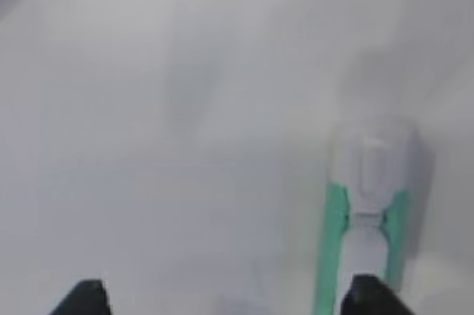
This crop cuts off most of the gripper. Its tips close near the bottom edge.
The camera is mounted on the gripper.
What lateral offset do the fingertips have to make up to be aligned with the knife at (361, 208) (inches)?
Right: 1.1 in
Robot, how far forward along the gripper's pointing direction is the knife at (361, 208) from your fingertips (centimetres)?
1.9 cm
